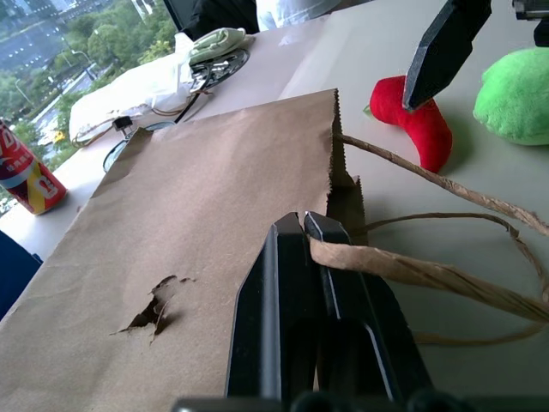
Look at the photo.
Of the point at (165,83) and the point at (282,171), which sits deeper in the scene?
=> the point at (165,83)
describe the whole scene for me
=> A black gripper is at a twisted handle of a brown paper bag lying on a pale table. A red chili-shaped plush and a green plush sit to the right, with a red can on the left and a white bundle and cables further back. A window on the left looks down on trees and a road.
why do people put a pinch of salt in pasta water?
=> Salting the water seasons the pasta as it cooks, so it tastes less bland.
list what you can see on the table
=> I can see a brown paper bag with twisted handles, a red plush chili, a green plush toy, a red drink can, and some white and pale green cloth-like items with cables.
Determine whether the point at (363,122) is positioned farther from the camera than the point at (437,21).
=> yes
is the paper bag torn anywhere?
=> Yes, there's a ragged hole in the side of the brown paper bag.
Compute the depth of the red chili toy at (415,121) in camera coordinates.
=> 26.1 cm
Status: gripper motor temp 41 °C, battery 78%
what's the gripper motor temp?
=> The gripper motor temperature is 41 °C.
